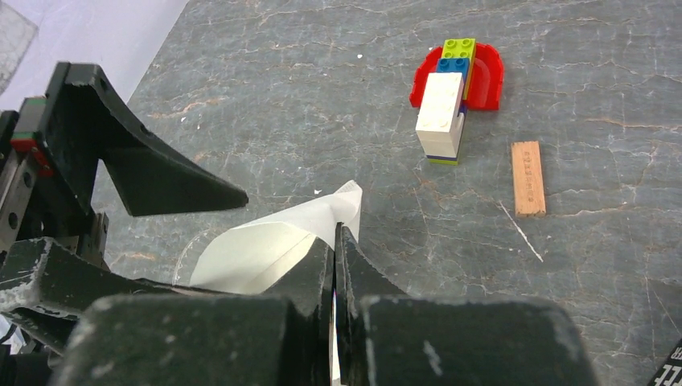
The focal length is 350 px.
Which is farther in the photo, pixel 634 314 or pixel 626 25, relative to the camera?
pixel 626 25

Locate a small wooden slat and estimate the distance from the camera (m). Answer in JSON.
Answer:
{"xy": [527, 177], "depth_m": 0.332}

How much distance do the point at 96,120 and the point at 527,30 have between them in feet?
1.423

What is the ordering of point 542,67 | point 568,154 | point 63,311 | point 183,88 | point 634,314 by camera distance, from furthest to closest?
1. point 183,88
2. point 542,67
3. point 568,154
4. point 634,314
5. point 63,311

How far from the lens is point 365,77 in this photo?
46.8 cm

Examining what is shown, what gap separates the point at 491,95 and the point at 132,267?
54.8 cm

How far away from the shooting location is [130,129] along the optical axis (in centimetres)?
18.6

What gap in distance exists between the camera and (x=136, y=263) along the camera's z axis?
0.527 metres

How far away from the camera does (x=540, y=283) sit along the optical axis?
12.32 inches

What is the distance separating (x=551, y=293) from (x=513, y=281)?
31 millimetres

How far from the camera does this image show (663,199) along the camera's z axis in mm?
297

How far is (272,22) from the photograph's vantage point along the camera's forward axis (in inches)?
23.05

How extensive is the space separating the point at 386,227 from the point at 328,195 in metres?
0.075

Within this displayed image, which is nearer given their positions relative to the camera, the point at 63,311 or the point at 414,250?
the point at 63,311

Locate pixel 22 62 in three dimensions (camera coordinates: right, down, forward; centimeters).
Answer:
(-55.2, -23.0, 60.3)

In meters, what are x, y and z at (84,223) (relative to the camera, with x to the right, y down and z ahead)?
(-0.138, 0.016, 0.186)

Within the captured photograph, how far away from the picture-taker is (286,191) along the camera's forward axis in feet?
1.503

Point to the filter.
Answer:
(265, 254)

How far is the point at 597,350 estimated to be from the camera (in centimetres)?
28.2
